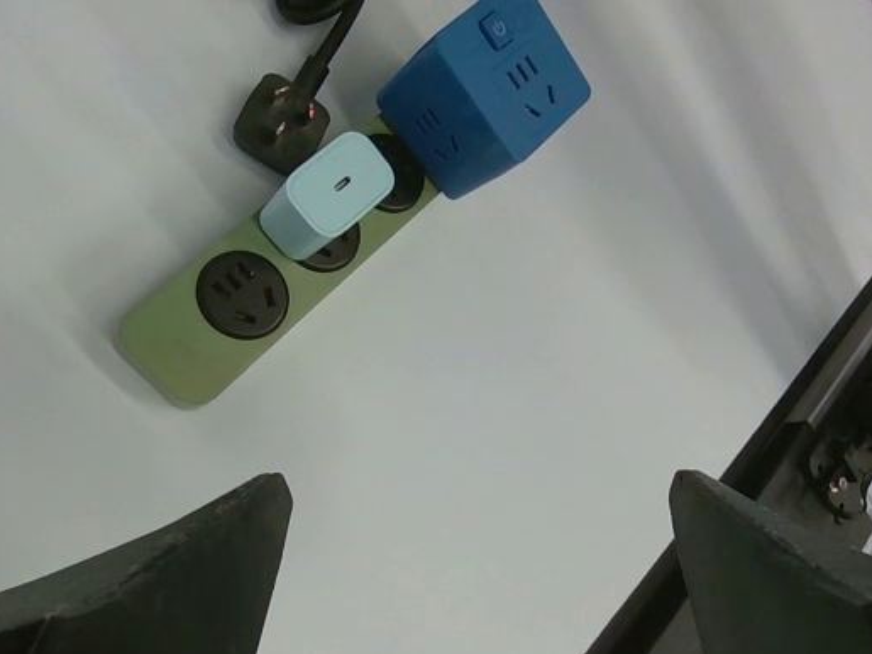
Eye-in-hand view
In the image, to move the blue cube plug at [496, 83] to the light blue charger, is the direction down or up? Format: JSON
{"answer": "down"}
The green power strip stays put; if you carried the blue cube plug there, would you move it right or left across the image? Format: JSON
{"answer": "left"}
Which way, left or right, should the light blue charger be dragged across the image to reach the green power strip? Format: JSON
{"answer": "left"}
Can you confirm whether the light blue charger is wider than 6 cm? Format: JSON
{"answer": false}
To reach the blue cube plug, which vertical direction in the picture must the green power strip travel? Format: JSON
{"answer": "up"}
